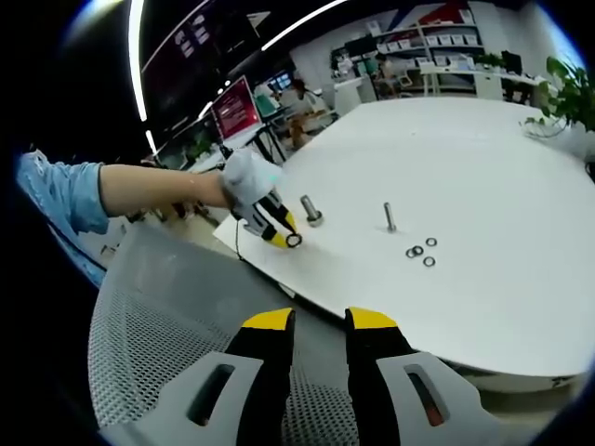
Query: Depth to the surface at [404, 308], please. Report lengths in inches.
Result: about 9 inches
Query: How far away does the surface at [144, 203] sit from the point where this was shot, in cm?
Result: about 26 centimeters
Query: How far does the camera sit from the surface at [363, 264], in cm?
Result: about 30 centimeters
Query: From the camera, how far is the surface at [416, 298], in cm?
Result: about 22 centimeters
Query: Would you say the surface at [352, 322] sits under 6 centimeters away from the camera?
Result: no
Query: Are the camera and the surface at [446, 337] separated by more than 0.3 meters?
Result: no
